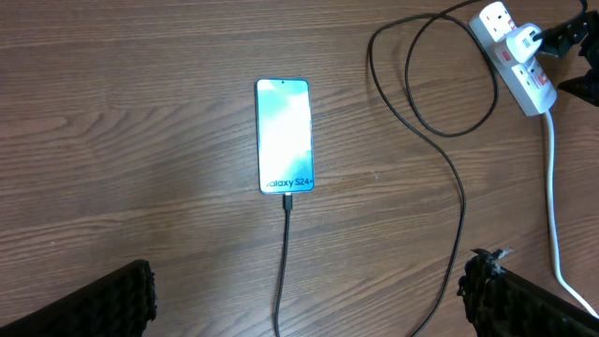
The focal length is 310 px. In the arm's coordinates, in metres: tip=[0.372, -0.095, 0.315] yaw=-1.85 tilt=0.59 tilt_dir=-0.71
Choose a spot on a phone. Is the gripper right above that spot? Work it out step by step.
Phone: at (285, 155)
Where the gripper would land: (233, 210)
Offset right in the picture ≈ 0.068 m
Offset up in the picture ≈ 0.075 m
Picture right, in the arm's axes = (cos(yaw), sin(yaw)) = (cos(-1.85), sin(-1.85)) = (-0.276, -0.961)
Picture up, in the arm's axes = (-sin(yaw), cos(yaw)) = (0.961, -0.276)
Move = offset right × picture right + offset up × picture up = 0.068 × (-0.276, -0.961) + 0.075 × (0.961, -0.276) = (0.053, -0.086) m
Goal = tip + move = (0.372, -0.095) + (0.053, -0.086) = (0.425, -0.181) m
Distance to move = √(0.053² + (-0.086)²) = 0.101 m
Lined up (within 0.02 m)? 0.101 ≥ 0.02, so no
